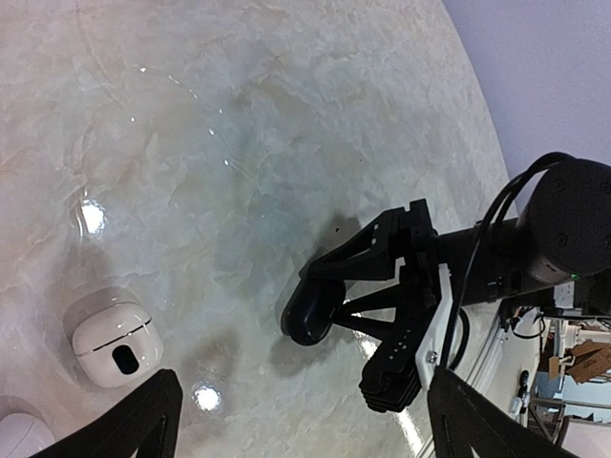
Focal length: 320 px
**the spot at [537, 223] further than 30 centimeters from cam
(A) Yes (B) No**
B

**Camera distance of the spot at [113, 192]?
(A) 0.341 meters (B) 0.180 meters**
B

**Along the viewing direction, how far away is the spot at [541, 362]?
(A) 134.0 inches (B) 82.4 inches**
A

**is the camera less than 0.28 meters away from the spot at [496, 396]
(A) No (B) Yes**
A

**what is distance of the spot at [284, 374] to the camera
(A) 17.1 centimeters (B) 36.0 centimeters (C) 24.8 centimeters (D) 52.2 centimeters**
C

